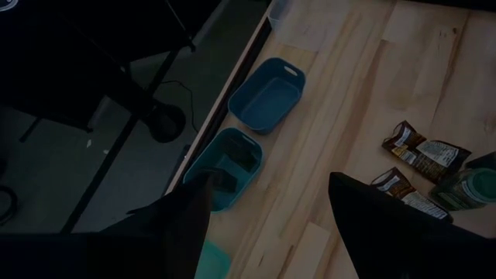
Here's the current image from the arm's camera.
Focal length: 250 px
### How far off is the lid at (483, 178) from whoever took this picture?
0.324 m.

### Exercise: find the lateral displacement from the fingertips to the teal bin at (233, 153).
Left by 0.042 m.

### Should the hand be moved left or right to match up with the lid at (483, 178)?
Right.

### Along the direction of approach, how far does the teal bin at (233, 153) lie ahead of the tips?
0.348 m.

